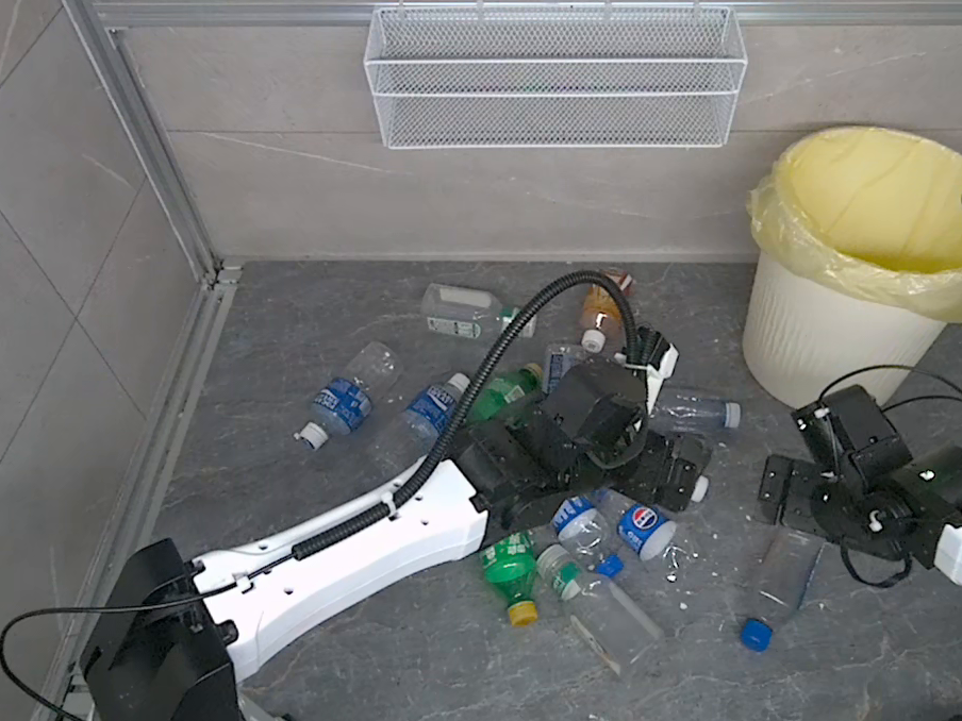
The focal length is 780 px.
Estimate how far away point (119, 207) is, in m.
1.052
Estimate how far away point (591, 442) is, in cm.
58.9
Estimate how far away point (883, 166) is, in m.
0.989
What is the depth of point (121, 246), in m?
1.020
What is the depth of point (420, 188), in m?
1.164
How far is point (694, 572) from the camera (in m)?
0.895
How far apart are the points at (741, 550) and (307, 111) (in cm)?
80.4
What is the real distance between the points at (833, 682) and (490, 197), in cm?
77.7
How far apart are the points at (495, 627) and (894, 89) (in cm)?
85.7
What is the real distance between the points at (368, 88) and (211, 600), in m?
0.623
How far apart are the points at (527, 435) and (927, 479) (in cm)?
29.6
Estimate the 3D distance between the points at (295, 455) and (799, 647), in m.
0.652
